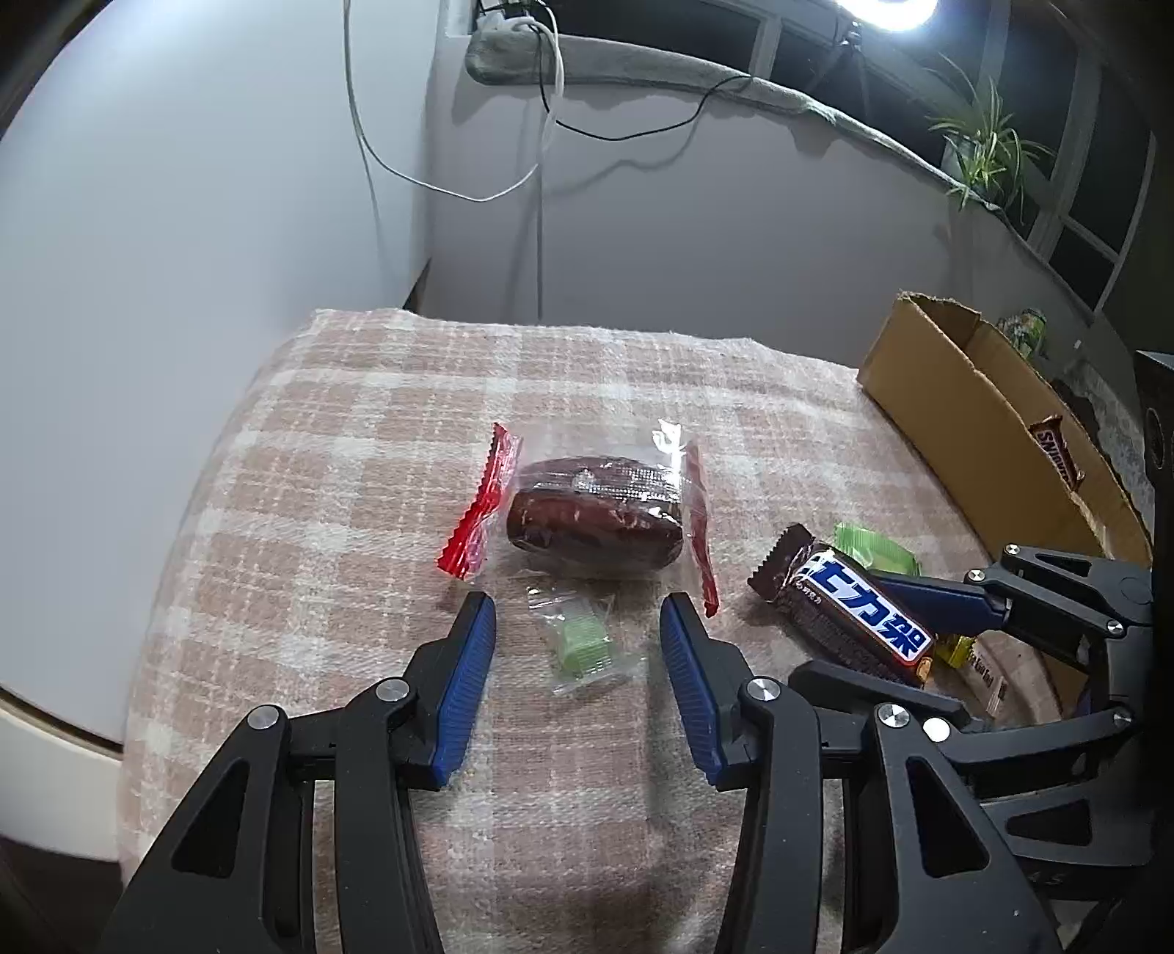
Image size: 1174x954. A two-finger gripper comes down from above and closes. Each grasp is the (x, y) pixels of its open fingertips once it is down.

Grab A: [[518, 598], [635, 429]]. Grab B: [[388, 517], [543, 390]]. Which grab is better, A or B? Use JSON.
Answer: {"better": "A", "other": "slips"}

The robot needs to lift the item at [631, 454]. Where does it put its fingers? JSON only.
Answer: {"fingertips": [[567, 652], [591, 429]]}

